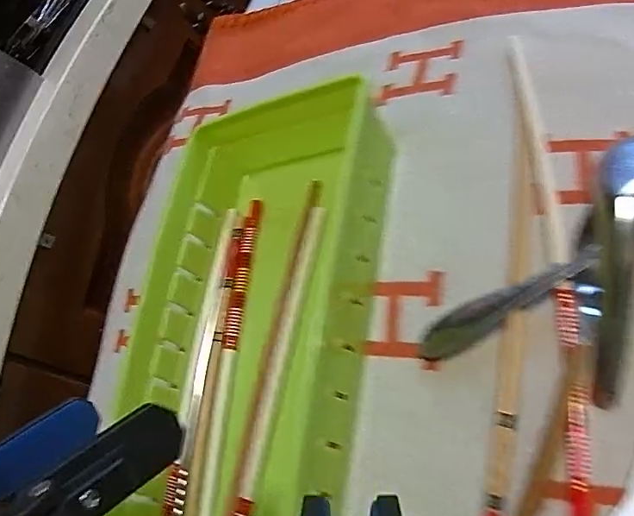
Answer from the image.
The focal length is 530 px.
Along the optical axis, the surface at (153, 59) lies beyond the surface at (334, 385) by 27.1 centimeters.
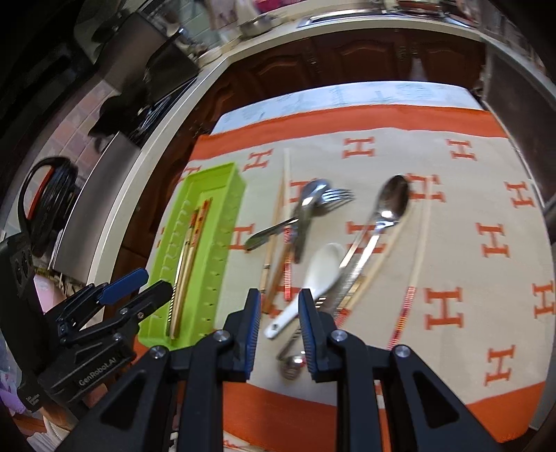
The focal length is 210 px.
Along the optical axis, the surface at (202, 228) lies beyond the surface at (423, 313) by 16.8 centimeters.
